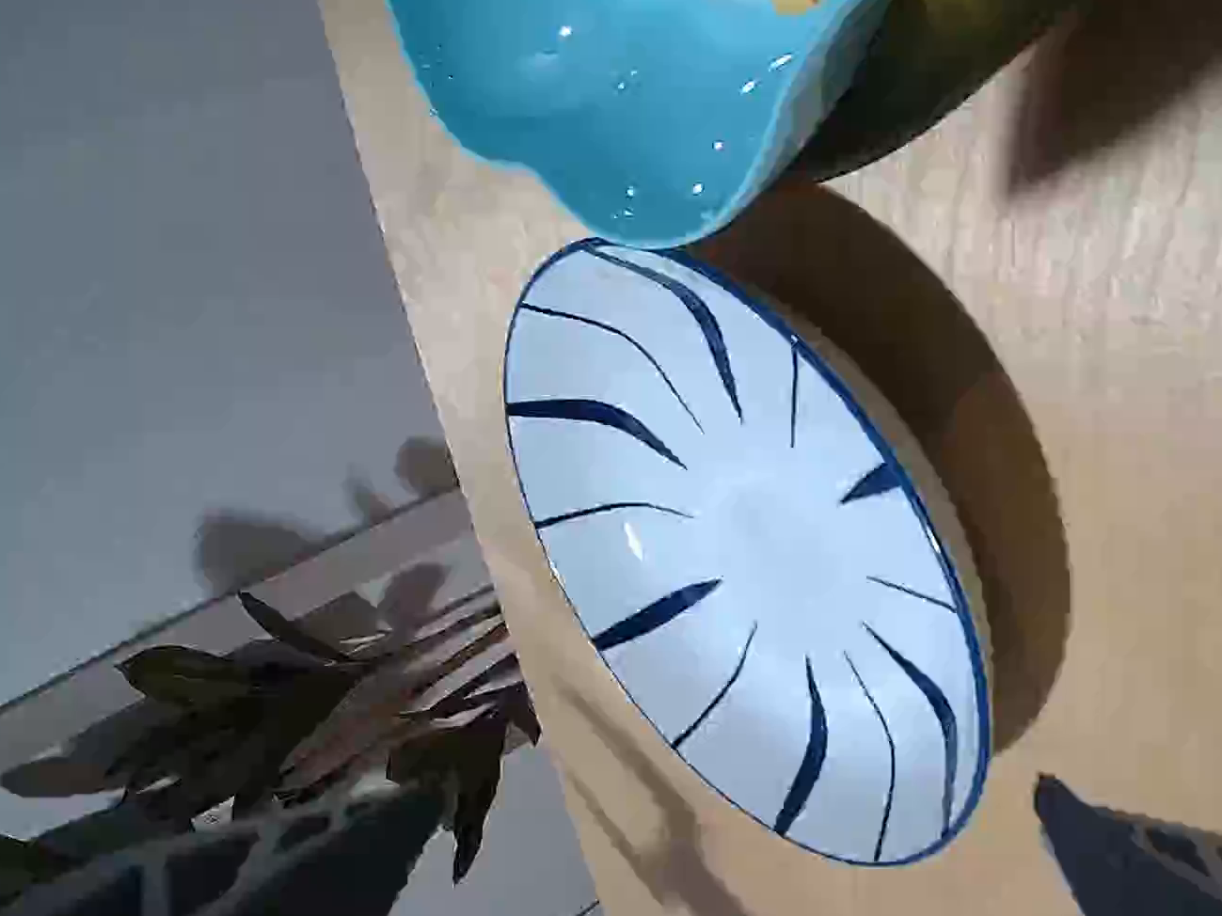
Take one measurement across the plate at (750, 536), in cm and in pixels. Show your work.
True size ≈ 18.9 cm
Edge pixels: (560, 253), (950, 838)
Size in pixels = √((950 - 560)² + (838 - 253)²) = 703 px
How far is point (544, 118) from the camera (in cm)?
22.7
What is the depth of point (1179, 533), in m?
0.19
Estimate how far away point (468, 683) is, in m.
1.59
